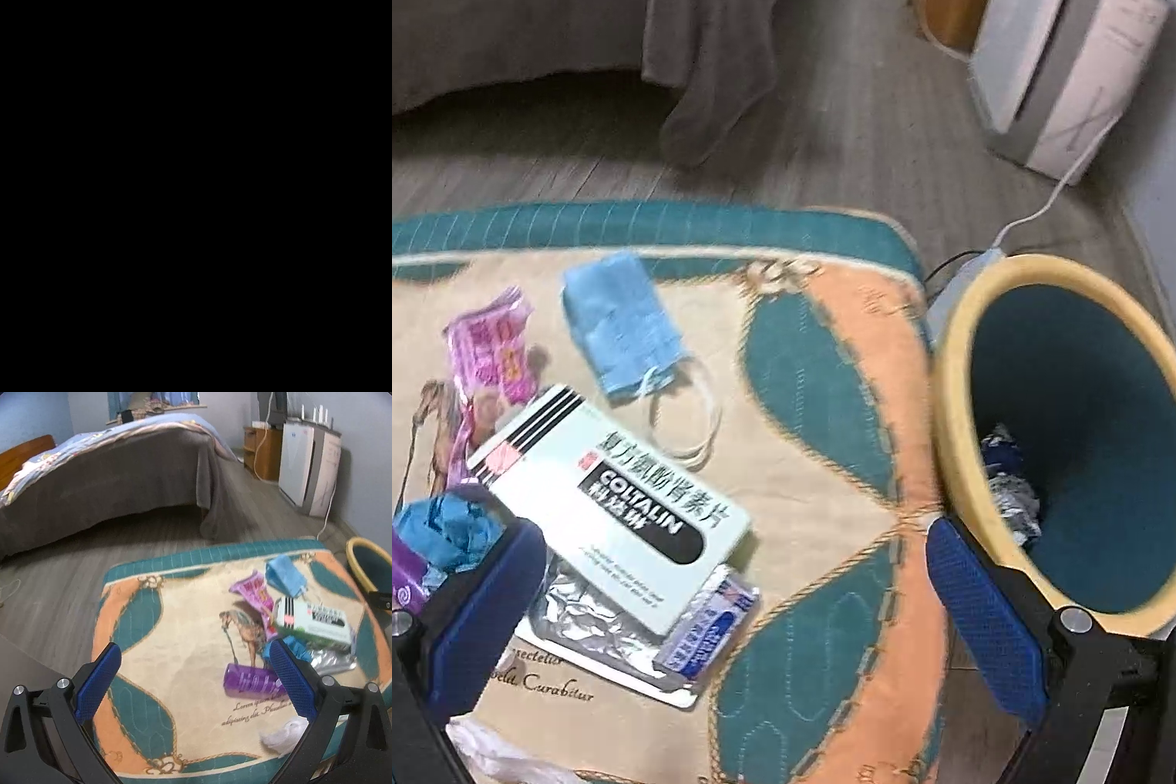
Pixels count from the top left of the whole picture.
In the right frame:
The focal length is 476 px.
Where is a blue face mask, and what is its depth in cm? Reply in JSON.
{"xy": [620, 326], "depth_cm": 25.2}
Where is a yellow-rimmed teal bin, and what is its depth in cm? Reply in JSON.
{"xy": [1081, 430], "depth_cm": 34.7}
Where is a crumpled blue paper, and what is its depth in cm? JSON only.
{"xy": [449, 530], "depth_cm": 18.9}
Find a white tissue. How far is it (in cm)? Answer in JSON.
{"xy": [527, 765], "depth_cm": 15.6}
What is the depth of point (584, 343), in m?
0.253
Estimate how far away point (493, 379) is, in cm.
24.0
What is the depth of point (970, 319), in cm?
24.0
